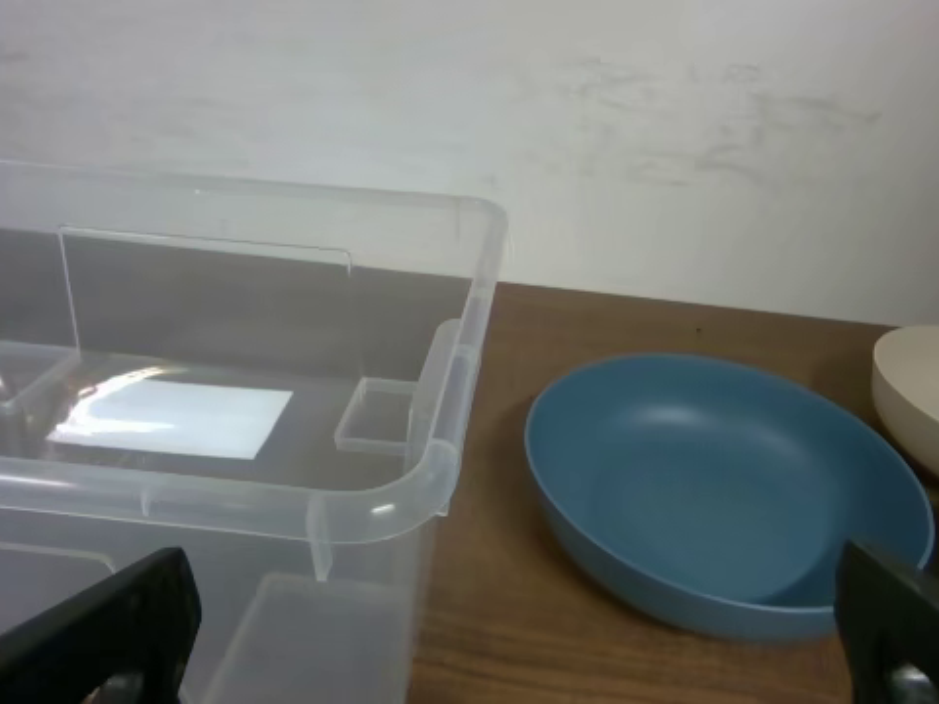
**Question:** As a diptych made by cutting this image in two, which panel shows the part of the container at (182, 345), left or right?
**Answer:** left

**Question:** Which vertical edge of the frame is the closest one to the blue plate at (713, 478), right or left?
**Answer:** right

